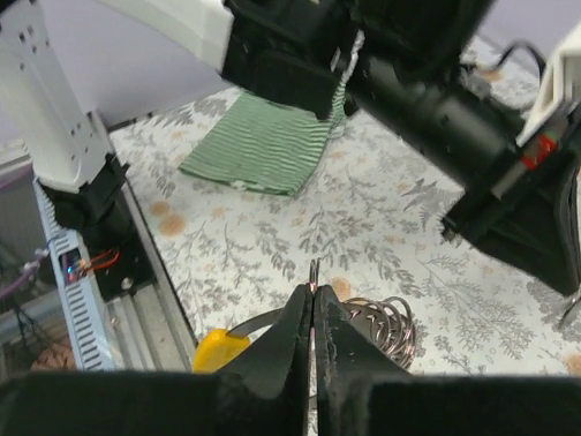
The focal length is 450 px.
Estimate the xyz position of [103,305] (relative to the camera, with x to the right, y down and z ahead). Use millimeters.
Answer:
(-236, 110, 578)

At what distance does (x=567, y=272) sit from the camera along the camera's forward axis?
0.28m

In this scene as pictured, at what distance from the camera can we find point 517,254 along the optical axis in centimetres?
29.7

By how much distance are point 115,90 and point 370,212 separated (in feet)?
1.69

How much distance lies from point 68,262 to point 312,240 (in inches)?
13.12

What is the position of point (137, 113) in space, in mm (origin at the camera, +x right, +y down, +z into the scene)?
(-288, -197, 877)

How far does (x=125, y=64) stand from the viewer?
0.80 m

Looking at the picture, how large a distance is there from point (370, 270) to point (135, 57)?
1.818 ft

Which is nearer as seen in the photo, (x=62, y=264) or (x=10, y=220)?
(x=62, y=264)

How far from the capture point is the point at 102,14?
729mm

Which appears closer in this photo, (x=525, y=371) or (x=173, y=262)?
(x=525, y=371)

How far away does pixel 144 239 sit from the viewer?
63.7cm

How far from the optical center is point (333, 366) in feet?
0.26

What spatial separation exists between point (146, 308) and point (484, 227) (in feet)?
1.41

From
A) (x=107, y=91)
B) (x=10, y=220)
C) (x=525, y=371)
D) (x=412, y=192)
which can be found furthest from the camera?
(x=107, y=91)

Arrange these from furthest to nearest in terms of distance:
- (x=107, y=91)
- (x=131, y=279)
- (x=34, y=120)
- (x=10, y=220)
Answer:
(x=107, y=91) > (x=10, y=220) > (x=131, y=279) > (x=34, y=120)

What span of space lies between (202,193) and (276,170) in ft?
0.38

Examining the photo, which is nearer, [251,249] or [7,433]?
[7,433]

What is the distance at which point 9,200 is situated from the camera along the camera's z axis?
72.3 cm

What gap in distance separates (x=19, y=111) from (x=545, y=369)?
589 mm

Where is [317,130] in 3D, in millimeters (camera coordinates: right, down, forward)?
(44, -137, 720)

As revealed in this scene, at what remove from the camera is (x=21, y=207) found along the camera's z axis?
710 millimetres

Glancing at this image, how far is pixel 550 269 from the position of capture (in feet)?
0.95
